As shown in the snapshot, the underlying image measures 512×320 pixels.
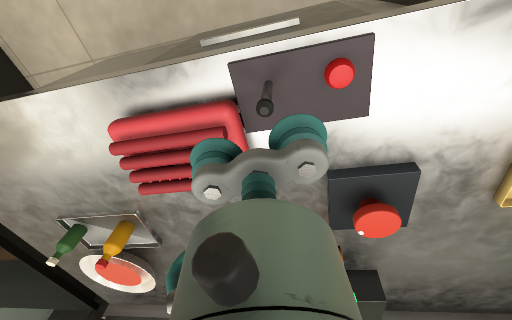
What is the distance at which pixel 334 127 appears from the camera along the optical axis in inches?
16.88

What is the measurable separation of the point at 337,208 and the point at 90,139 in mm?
567

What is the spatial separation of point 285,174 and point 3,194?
929 mm

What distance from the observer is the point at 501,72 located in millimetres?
346

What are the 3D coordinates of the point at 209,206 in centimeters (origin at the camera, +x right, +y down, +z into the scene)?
(-12.2, 12.2, 60.3)

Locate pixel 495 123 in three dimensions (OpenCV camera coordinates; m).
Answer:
(0.408, -0.062, 0.393)

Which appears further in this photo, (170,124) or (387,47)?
(170,124)

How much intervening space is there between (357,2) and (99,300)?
252.8cm

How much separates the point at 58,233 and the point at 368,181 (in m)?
0.954

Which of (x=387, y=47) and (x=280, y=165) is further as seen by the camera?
(x=387, y=47)

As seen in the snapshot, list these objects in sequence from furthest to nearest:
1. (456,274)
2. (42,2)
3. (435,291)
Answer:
1. (42,2)
2. (435,291)
3. (456,274)

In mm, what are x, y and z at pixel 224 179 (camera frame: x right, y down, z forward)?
(-15, 10, 113)

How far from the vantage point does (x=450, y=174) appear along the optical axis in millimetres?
466

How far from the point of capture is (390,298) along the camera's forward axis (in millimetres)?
804

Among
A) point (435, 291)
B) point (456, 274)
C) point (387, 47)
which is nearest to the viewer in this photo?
point (387, 47)

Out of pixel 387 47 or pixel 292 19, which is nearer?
pixel 387 47

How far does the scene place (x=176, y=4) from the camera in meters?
1.093

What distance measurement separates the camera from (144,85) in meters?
0.417

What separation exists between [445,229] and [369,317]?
360mm

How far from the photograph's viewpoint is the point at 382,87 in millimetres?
377

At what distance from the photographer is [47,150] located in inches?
21.27

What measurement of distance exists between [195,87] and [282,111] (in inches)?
6.30

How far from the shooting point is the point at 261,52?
36.3 centimetres
